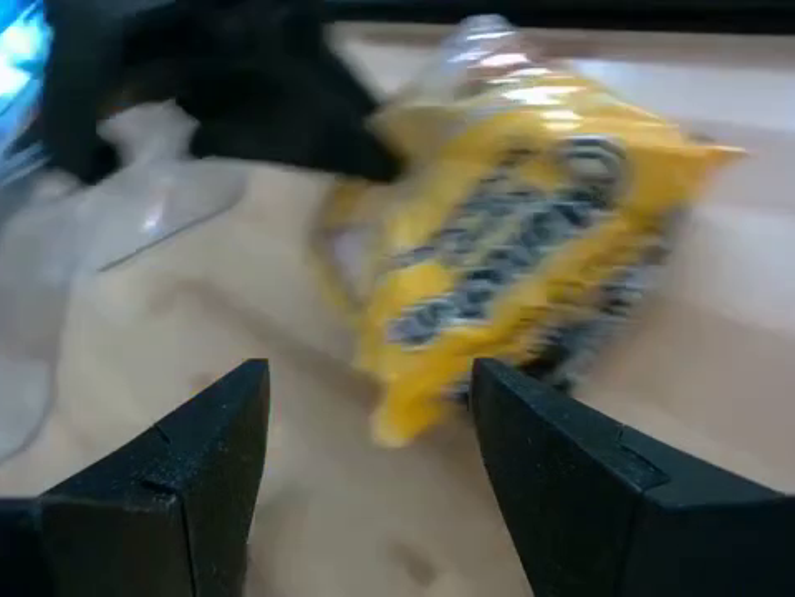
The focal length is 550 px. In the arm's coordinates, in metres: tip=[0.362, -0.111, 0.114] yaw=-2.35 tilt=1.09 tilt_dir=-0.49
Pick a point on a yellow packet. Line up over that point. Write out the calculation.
Yellow packet: pixel (517, 282)
Where the gripper would land: (519, 529)
Error right in the image ≈ 0.026 m
Error up in the image ≈ 0.054 m
Image right, in the arm's axes = (cos(yaw), sin(yaw)) = (cos(-2.35), sin(-2.35)) = (-0.703, -0.711)
Image up, in the arm's axes = (-sin(yaw), cos(yaw)) = (0.711, -0.703)
Move = error right × image right + error up × image up = 0.026 × (-0.703, -0.711) + 0.054 × (0.711, -0.703) = (0.020, -0.056) m
New position = tip + move = (0.362, -0.111) + (0.020, -0.056) = (0.382, -0.167) m
Length of the move = √(0.020² + (-0.056)²) = 0.059 m
Lined up to begin with (within 0.02 m)? 0.059 ≥ 0.02, so no
